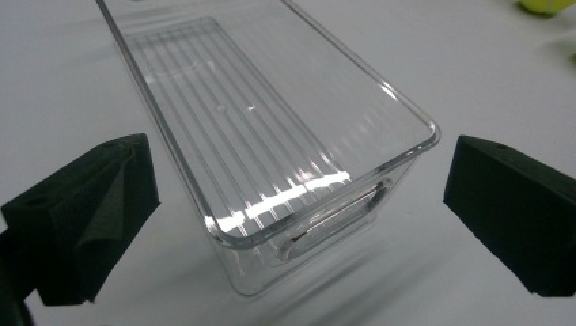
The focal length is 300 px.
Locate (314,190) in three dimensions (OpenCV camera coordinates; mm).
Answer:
(16, 17, 184)

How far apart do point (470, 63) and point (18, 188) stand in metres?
0.370

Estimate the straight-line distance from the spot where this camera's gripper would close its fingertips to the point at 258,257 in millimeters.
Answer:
76

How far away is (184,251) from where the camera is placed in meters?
0.155

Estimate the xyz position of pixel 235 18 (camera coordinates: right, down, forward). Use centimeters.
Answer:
(-5.3, -14.6, 29.6)

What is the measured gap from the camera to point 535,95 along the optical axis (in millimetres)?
263

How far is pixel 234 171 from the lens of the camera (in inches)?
7.37

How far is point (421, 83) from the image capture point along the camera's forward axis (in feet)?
0.850

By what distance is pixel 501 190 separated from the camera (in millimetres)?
71

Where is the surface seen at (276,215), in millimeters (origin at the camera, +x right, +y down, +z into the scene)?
(-7, 30, 172)

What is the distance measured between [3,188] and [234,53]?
0.185m

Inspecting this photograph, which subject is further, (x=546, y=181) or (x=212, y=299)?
(x=212, y=299)

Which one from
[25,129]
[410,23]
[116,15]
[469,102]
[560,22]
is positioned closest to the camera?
[25,129]

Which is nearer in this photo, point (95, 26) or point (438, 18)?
point (95, 26)

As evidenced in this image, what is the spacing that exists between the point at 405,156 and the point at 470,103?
17.8 centimetres

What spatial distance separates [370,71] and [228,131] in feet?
0.461

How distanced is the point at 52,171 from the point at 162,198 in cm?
7.1

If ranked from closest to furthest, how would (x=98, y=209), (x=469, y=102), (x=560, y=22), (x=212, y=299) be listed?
(x=98, y=209) < (x=212, y=299) < (x=469, y=102) < (x=560, y=22)

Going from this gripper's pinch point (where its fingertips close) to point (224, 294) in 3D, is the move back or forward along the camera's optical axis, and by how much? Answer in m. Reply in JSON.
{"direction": "forward", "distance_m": 0.037}

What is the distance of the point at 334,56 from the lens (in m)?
0.272

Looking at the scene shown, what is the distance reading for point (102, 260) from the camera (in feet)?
0.210

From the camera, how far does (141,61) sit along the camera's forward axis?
24.3 centimetres

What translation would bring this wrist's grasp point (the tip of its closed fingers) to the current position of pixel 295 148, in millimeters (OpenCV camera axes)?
(0, -5, 95)

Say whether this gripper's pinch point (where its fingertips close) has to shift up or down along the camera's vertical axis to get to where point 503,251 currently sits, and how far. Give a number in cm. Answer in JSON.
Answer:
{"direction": "down", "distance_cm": 2.6}

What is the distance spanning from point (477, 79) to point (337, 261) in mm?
226

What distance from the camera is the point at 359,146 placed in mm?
209

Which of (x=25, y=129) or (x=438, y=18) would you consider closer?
(x=25, y=129)
